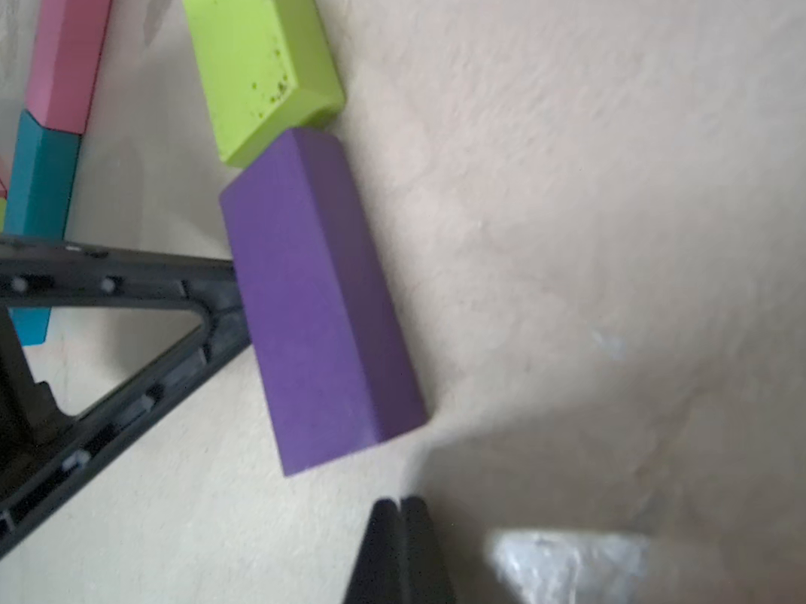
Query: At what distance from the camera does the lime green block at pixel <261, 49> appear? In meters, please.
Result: 0.110 m
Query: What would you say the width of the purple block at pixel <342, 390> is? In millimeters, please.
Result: 31 mm
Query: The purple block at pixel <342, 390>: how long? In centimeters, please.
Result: 5.9 cm
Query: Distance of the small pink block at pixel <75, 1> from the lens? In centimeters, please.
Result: 18.7 cm
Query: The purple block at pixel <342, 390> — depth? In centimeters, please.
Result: 9.2 cm
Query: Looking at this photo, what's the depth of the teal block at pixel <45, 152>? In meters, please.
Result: 0.202 m
